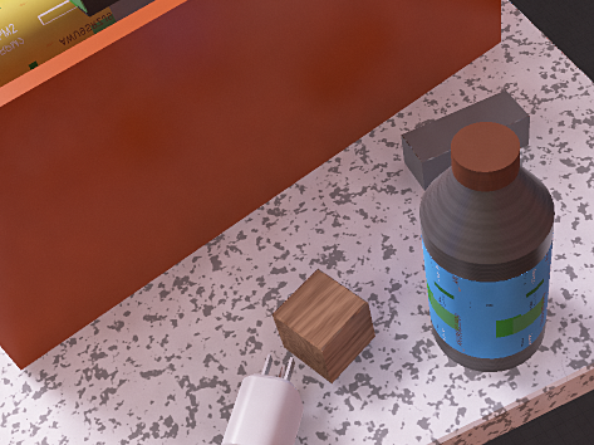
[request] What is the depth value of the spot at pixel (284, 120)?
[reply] 52.7 cm.
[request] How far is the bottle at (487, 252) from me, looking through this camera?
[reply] 38.0 cm.
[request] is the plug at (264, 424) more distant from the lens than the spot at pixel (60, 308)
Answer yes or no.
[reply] No.
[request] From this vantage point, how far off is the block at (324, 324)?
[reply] 45.2 cm.
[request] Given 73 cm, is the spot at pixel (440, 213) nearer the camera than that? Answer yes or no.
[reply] Yes.
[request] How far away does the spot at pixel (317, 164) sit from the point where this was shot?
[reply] 57.2 cm.
